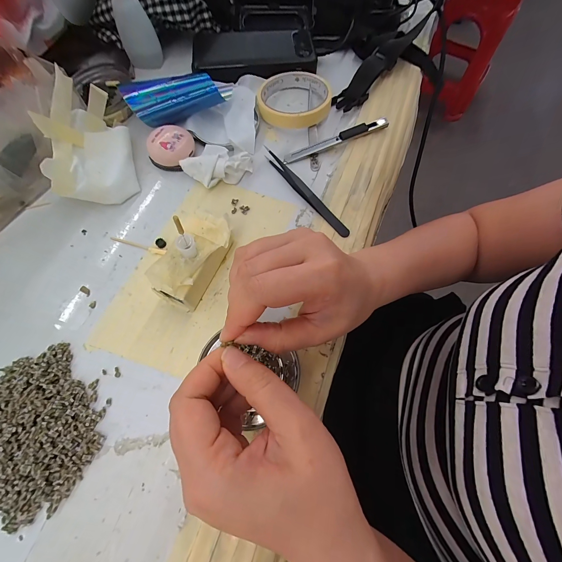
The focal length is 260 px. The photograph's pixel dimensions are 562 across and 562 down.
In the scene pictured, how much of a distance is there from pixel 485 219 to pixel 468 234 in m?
0.028

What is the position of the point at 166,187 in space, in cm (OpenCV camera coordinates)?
(-12.3, -10.1, 28.3)

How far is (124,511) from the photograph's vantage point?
182 mm

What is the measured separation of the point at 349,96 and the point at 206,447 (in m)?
0.389

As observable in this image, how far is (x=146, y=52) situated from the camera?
1.119 ft

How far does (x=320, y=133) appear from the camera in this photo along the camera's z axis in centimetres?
31.9

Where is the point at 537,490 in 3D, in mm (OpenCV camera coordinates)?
(137, 112, 141)

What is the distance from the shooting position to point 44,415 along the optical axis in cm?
19.3

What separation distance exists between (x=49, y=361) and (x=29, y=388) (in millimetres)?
21

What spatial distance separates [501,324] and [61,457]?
0.334 metres

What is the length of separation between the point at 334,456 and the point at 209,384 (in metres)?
0.075

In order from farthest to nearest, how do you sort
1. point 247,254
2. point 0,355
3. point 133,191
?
point 133,191, point 0,355, point 247,254

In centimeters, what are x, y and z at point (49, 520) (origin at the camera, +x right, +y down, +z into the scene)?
(-15.6, 16.1, 17.8)

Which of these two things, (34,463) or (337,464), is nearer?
(337,464)

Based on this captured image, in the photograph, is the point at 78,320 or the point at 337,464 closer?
the point at 337,464

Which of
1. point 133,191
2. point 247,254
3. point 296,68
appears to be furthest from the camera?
point 296,68

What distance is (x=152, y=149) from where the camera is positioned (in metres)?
0.277

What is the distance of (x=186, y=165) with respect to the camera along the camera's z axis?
0.275m

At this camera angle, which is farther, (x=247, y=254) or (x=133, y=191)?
(x=133, y=191)

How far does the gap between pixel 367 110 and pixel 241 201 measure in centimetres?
20.4

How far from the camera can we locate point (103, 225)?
263mm

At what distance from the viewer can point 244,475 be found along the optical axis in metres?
0.116

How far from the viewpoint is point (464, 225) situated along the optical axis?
0.974ft
